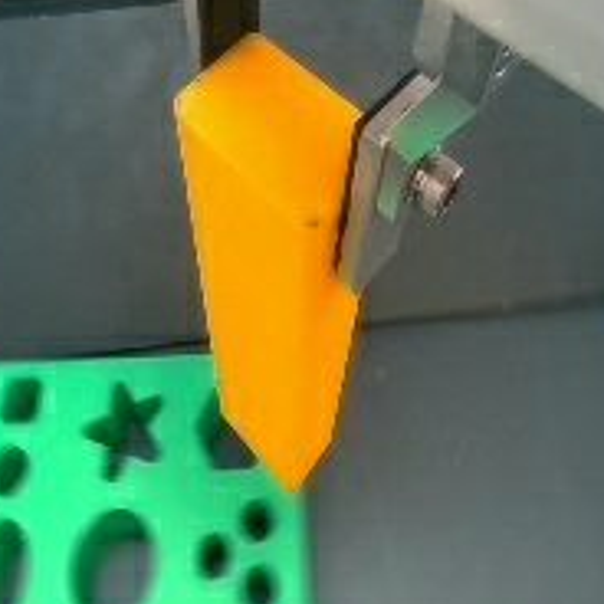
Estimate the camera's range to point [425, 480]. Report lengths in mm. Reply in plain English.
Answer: From the lens, point [425, 480] is about 406 mm away.
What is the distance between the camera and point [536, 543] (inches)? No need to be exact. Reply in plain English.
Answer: In this image, the depth of point [536, 543] is roughly 15 in.
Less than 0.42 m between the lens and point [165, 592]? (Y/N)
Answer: Y.
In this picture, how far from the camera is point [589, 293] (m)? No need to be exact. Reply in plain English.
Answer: The distance from the camera to point [589, 293] is 0.48 m.
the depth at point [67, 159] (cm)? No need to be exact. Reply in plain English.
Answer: From the viewpoint of this photo, point [67, 159] is 39 cm away.
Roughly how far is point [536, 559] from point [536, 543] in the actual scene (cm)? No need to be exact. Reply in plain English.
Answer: The actual distance between point [536, 559] and point [536, 543] is close to 1 cm.
